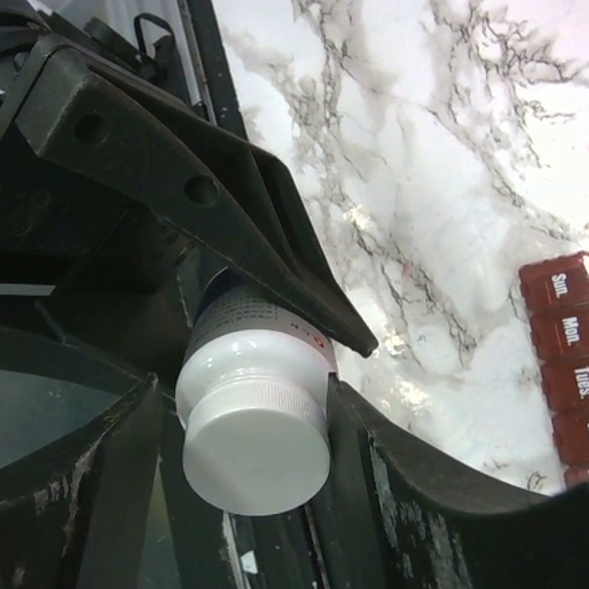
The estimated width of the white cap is 1.4 inches.
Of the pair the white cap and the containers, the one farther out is the containers.
